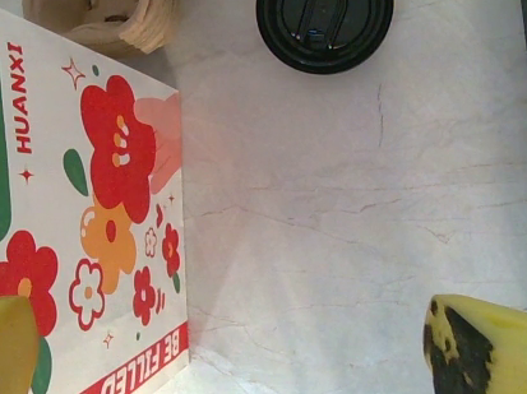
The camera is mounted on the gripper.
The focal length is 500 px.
Which direction, right or left, would you tug the bag near (x=10, y=144) to get it nearer the middle of the image? Format: JSON
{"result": "right"}
If a spotlight crossed the photo starting at the right edge, would it light the bag near (x=10, y=144) after or before lighting the centre? Format: JSON
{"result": "after"}
